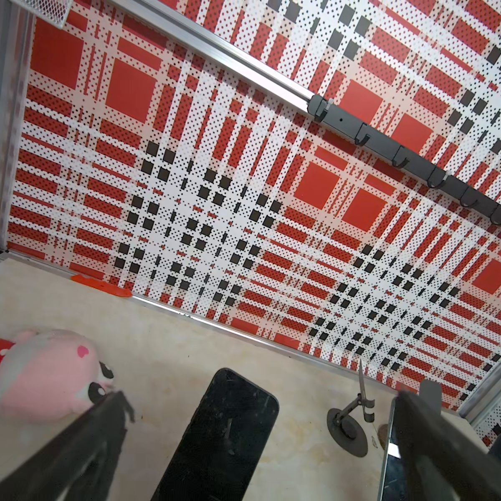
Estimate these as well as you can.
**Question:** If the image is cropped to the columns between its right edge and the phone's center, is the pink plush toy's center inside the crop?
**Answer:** No

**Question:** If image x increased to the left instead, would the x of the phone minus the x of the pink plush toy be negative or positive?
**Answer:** Negative

